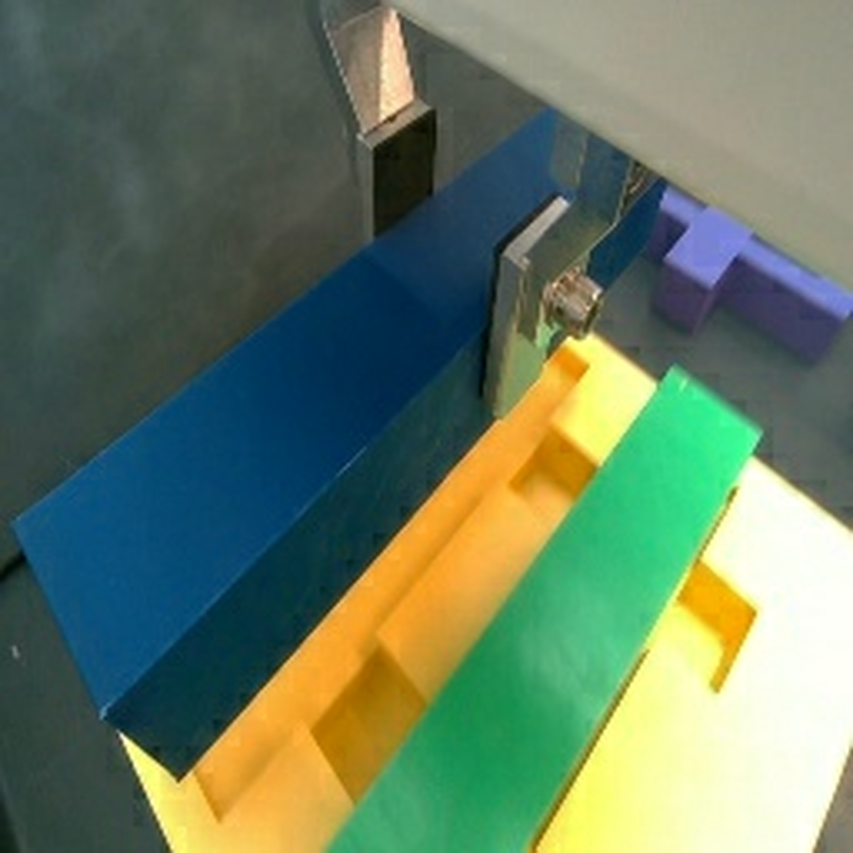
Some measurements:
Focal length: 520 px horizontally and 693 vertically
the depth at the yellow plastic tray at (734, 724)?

Approximately 17.0 centimeters.

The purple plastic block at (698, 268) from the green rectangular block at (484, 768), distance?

Approximately 26.5 centimeters.

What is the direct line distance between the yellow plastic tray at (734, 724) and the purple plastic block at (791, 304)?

Approximately 22.2 centimeters.

